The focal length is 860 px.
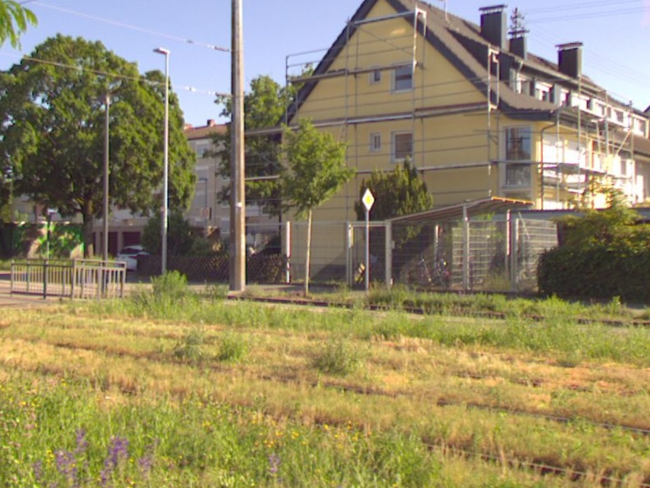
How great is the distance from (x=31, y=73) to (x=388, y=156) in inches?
812

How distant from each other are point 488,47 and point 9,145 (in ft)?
78.6

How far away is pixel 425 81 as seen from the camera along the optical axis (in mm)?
34094

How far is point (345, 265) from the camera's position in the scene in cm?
3042

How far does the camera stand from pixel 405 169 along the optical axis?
31.2 metres

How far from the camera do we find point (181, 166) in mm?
49358

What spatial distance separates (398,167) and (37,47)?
976 inches

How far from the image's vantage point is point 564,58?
48.1 meters

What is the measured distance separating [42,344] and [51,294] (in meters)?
10.2

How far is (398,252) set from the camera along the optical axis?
3053 cm

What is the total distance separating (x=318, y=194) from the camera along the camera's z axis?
79.2 feet

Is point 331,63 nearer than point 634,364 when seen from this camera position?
No

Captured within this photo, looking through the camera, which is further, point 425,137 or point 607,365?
point 425,137

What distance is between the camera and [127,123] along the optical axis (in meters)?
44.3

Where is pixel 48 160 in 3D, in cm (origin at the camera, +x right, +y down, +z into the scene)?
(-1506, -442, 4526)

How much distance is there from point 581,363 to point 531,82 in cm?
2911

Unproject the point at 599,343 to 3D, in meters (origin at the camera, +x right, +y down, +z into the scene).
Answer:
(3.24, 1.14, 10.62)

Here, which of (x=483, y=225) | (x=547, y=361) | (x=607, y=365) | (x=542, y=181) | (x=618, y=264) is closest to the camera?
(x=607, y=365)

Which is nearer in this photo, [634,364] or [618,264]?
[634,364]

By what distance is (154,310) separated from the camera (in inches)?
629

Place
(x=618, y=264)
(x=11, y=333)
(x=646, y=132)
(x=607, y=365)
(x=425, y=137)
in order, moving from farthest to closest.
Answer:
(x=646, y=132)
(x=425, y=137)
(x=618, y=264)
(x=11, y=333)
(x=607, y=365)

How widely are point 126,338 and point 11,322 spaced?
3.05m

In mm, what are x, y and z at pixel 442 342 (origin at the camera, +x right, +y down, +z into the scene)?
(1503, 1240, 11434)
